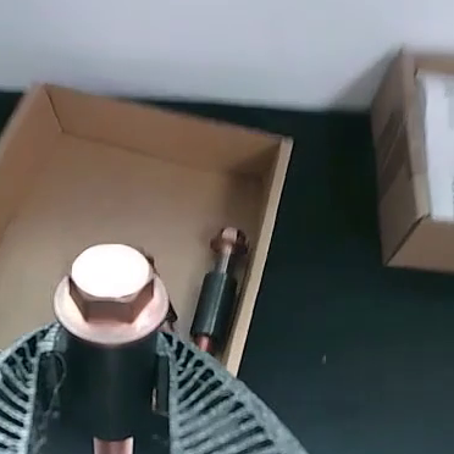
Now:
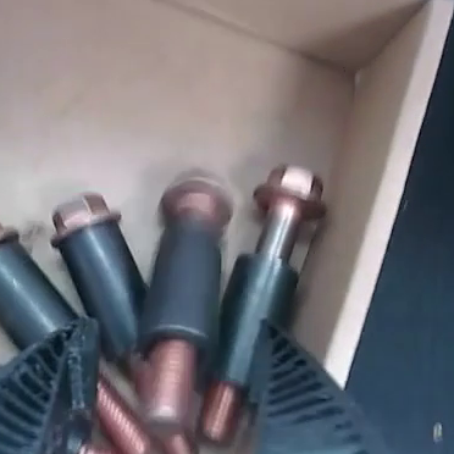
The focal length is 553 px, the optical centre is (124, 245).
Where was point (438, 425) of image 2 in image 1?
[324, 356]
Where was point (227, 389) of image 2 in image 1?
[203, 337]
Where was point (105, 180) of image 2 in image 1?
[132, 246]
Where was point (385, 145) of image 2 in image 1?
[265, 210]
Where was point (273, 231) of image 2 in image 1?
[221, 260]
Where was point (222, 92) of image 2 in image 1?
[190, 197]
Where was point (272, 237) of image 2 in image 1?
[221, 263]
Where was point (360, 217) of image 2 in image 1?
[256, 244]
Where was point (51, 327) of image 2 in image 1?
hidden
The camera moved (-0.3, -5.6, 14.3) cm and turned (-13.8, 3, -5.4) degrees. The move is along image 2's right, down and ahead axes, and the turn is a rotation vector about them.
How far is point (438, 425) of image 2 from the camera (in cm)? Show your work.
Match in image 1: (324, 356)
Lens distortion: small
Without the rotation = (324, 356) rotated by (13.8, -3, 5.4) degrees = (283, 237)
Shift in y = 237 − 425 = -188 px
Pixels from centre = 237 − 245 = -8 px
Depth = (focal length × move down − pixels from centre × move ahead) / shift = (553 × (-5.6) − (-8) × 14.3) / (-188) = (-3096.8 − (-114.4)) / (-188) = -2982.4 / (-188) = 15.9 cm
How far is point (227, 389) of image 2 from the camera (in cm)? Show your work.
Match in image 1: (203, 337)
Lens distortion: small
Without the rotation = (203, 337) rotated by (13.8, -3, 5.4) degrees = (170, 208)
Shift in y = 208 − 389 = -181 px
Pixels from centre = 208 − 245 = -37 px
Depth = (focal length × move down − pixels from centre × move ahead) / shift = (553 × (-5.6) − (-37) × 14.3) / (-181) = (-3096.8 − (-529.1)) / (-181) = -2567.7 / (-181) = 14.2 cm
